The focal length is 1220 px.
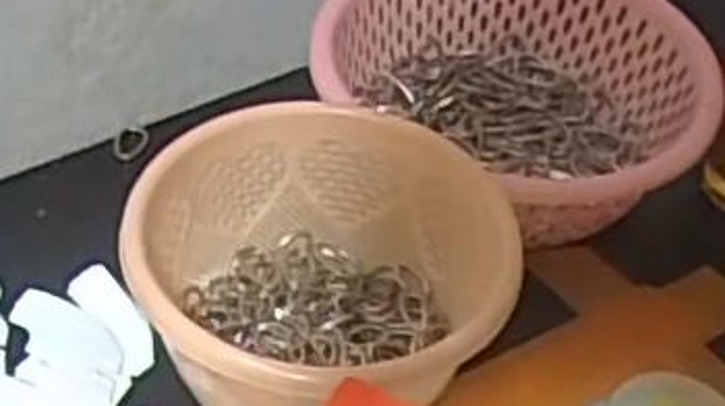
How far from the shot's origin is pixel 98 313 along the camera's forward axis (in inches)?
24.35

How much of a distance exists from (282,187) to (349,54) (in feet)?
0.399

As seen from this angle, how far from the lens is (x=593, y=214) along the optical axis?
64.9 centimetres

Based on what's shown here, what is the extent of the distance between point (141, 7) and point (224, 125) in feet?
0.455

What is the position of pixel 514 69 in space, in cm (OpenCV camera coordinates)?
(9.5, -8.3, 77.6)

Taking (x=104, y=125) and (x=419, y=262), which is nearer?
(x=419, y=262)

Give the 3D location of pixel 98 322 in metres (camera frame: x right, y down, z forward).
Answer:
(-0.134, 0.060, 0.612)

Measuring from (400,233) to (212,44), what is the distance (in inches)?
7.28

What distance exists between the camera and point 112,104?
708mm

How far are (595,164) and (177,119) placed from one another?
0.821 feet

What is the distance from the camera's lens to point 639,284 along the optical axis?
679 millimetres

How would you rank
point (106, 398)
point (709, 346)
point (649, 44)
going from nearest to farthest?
point (106, 398) < point (709, 346) < point (649, 44)

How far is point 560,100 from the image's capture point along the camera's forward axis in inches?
30.15

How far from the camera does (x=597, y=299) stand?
2.202 ft

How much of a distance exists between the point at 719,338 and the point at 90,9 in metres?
0.383

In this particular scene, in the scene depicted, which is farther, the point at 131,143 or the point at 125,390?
the point at 131,143

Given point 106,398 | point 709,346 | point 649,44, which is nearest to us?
point 106,398

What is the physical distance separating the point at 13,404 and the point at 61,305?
0.210 feet

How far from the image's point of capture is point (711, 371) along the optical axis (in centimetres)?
64.8

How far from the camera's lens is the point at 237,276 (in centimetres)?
62.9

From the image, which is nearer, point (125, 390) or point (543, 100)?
point (125, 390)

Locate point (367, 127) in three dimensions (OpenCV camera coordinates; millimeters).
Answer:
(2, -37, 612)

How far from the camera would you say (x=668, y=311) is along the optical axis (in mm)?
670
